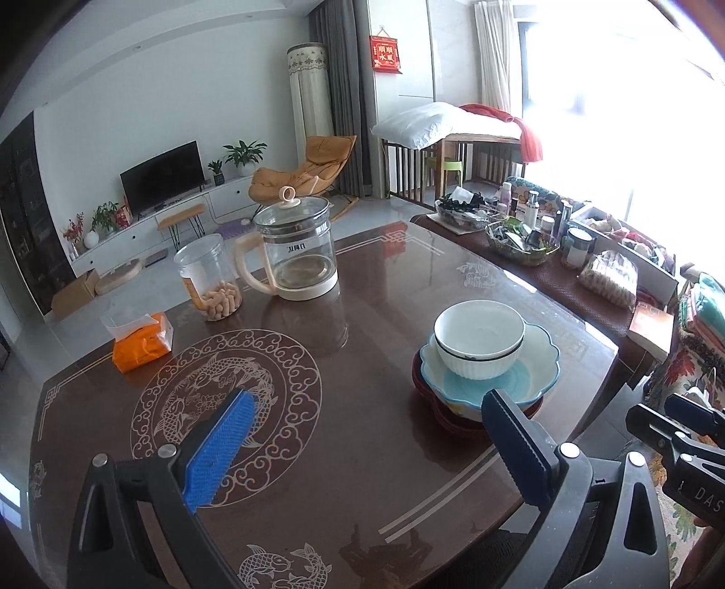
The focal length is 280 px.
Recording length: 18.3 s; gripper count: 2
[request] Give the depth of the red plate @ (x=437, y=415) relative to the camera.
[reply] 306 millimetres
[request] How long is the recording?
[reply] The recording is 18.3 s long.
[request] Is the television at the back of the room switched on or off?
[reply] It looks off
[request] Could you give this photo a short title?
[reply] Robot grippers over a dining table
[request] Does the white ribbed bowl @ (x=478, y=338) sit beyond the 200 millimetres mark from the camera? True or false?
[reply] true
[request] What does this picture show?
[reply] Robot gripper arms reach over a glossy brown table with a glass pot, a jar, an orange packet and stacked dishes, in a bright living room.
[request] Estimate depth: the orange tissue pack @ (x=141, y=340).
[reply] 430 millimetres
